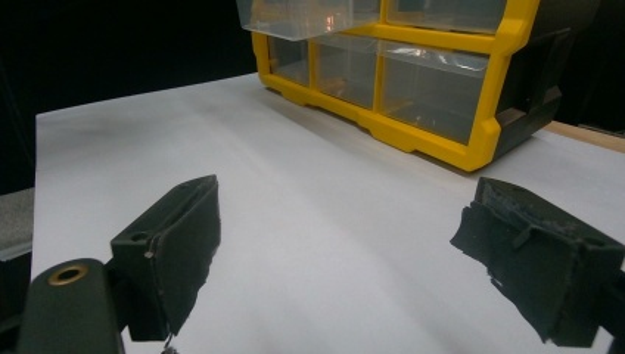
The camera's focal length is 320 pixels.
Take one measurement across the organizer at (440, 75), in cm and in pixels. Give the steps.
Physical size ≈ 38.3 cm
Opposite edges: (267, 85), (556, 85)
Apparent size = 556 - 267 = 289 px
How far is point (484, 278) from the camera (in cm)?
19.9
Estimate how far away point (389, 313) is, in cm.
18.2
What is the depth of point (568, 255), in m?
0.067
